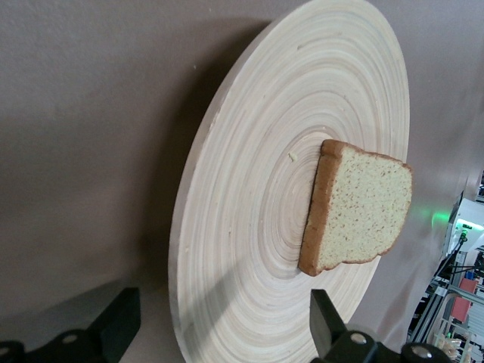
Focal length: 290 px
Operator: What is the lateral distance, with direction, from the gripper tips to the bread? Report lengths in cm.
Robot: right: 11.7 cm
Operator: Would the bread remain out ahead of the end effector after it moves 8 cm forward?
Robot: yes
